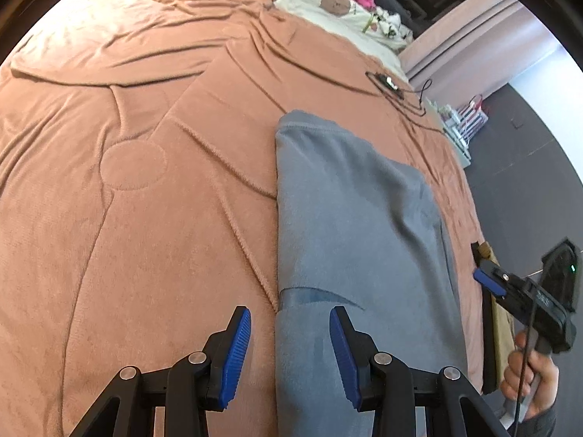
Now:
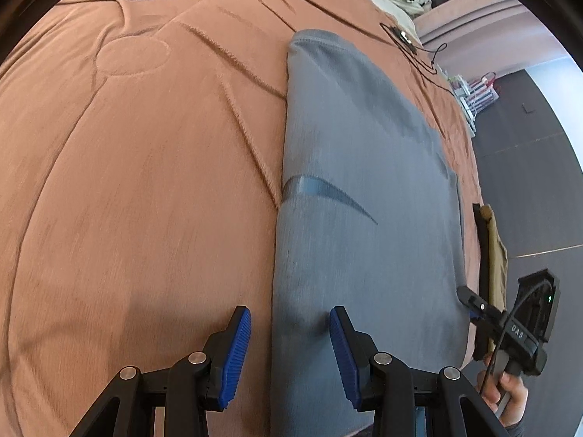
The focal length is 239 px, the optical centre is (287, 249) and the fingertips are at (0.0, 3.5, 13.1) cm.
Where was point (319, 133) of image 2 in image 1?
[308, 238]
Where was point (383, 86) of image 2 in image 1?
[368, 158]
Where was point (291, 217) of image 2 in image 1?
[285, 325]
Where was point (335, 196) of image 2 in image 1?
[322, 298]
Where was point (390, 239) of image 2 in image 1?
[380, 322]
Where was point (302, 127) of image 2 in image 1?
[292, 234]
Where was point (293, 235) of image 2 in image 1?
[288, 339]
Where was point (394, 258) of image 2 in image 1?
[384, 337]
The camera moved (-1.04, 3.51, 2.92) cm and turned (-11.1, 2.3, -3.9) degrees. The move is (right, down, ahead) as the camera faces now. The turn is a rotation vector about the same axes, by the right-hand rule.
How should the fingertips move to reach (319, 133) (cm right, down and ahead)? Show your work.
In image 1: (308, 238)
Lens distortion: too large to triangulate
Depth ≈ 14.8 cm
Right of the camera ≈ 2.1 cm
Down from the camera ≈ -7.9 cm
From the fingertips = (right, down, depth) - fingertips = (2.1, -7.9, 14.8) - (0.0, 3.5, 13.1) = (2.1, -11.4, 1.7) cm
Would closing now pinch that exact spot? no
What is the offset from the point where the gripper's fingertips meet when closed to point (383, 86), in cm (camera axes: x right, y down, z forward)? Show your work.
In image 1: (368, 158)
Lens distortion: too large to triangulate
Depth ≈ 19.1 cm
Right of the camera ≈ 9.9 cm
Down from the camera ≈ -16.9 cm
From the fingertips = (right, down, depth) - fingertips = (9.9, -16.9, 19.1) - (0.0, 3.5, 13.1) = (9.9, -20.4, 6.0) cm
Would closing now pinch that exact spot? no
